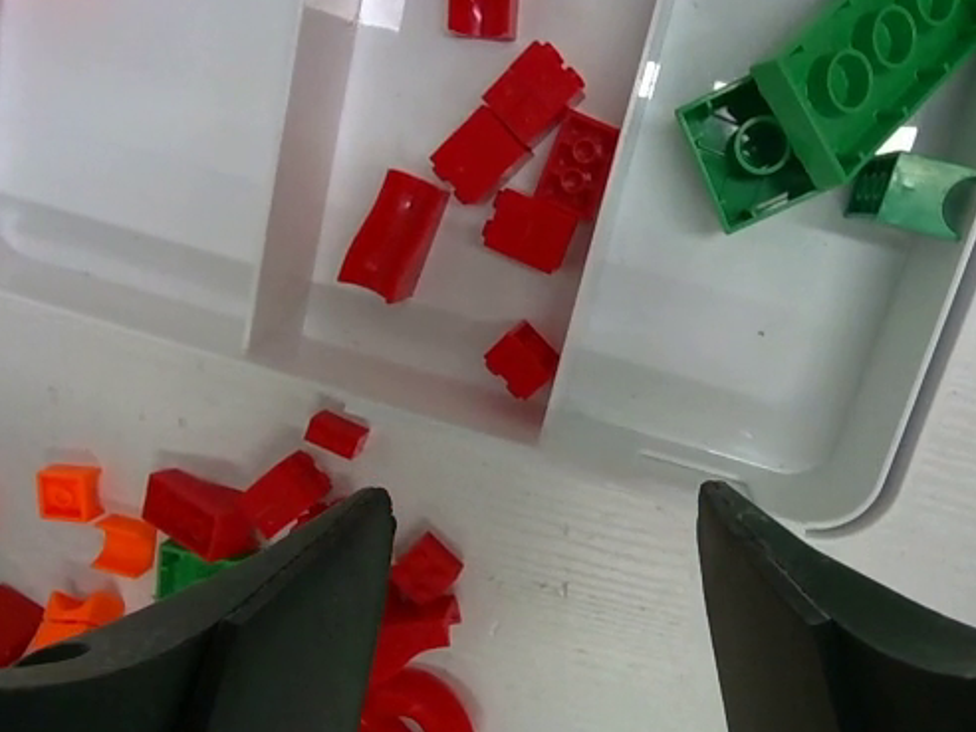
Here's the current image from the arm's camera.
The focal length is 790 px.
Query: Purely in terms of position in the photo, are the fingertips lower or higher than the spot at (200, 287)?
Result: Lower
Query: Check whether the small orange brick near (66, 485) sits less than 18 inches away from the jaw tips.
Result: Yes
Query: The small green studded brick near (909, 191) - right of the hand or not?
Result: Yes
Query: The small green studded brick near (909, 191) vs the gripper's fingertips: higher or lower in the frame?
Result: Higher
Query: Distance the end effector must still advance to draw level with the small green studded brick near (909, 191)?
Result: 6.4 centimetres
